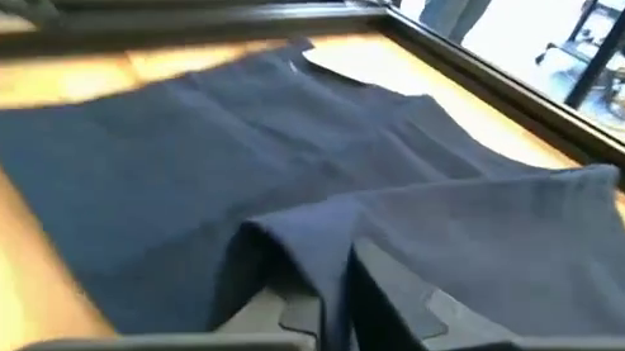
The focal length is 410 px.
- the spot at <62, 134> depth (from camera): 20.4cm
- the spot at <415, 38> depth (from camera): 37.2cm
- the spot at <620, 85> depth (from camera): 252.1cm
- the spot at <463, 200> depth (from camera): 21.2cm
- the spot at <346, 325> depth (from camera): 8.6cm
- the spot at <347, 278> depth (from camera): 9.0cm
